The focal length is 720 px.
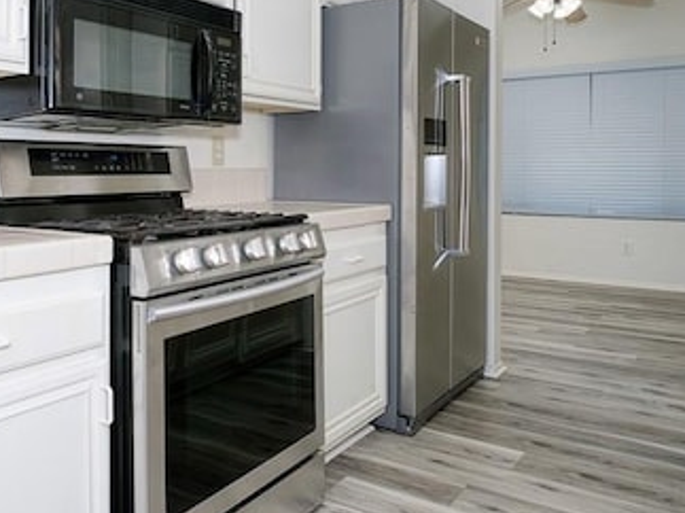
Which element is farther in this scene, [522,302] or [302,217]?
[522,302]

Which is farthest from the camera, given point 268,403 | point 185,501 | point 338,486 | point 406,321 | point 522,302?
point 522,302

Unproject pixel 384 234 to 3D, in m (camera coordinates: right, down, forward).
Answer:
(0.16, -0.09, 2.90)

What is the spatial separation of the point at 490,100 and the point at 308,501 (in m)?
2.21

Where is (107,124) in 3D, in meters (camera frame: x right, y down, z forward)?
(-0.71, -0.40, 2.11)

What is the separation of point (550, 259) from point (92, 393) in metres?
6.00

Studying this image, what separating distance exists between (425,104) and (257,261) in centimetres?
121

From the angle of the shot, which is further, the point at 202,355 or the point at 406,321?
the point at 406,321

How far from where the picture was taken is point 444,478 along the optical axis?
2.58m

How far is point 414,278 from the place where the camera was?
2.92m

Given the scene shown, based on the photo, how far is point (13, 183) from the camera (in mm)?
1901

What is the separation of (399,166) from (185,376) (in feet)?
4.59

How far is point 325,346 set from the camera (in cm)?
252

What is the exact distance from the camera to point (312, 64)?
2.85m

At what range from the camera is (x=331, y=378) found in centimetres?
257

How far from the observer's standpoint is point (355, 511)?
231 cm

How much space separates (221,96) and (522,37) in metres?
5.26

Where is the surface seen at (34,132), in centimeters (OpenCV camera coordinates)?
(-92, -37, 207)

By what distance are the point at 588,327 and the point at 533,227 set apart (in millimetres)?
2176

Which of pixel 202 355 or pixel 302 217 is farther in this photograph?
pixel 302 217

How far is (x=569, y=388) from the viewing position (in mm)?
3674

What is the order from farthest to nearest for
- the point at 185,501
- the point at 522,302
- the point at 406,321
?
the point at 522,302 > the point at 406,321 > the point at 185,501

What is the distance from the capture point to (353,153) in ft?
9.58
